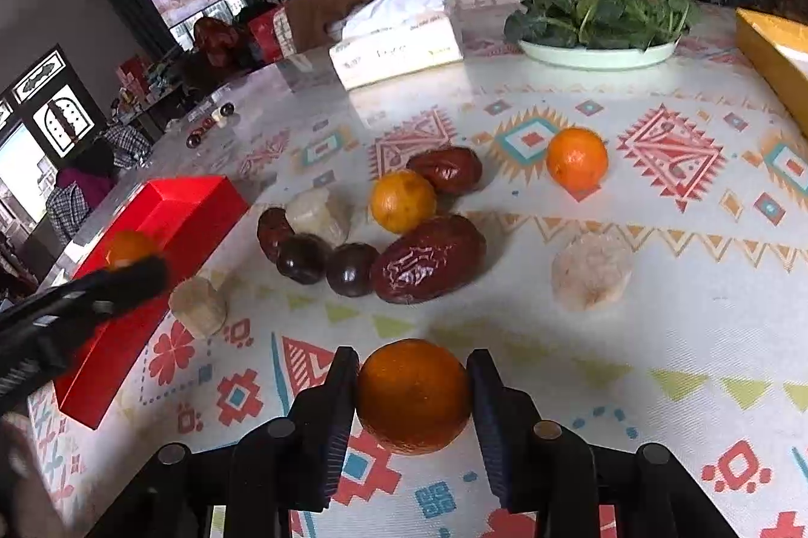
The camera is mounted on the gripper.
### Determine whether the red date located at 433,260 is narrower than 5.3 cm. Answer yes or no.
yes

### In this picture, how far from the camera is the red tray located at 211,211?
approx. 26.2 cm

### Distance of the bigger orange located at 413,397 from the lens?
approx. 9.9 cm

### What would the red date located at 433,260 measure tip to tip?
approx. 5.1 cm

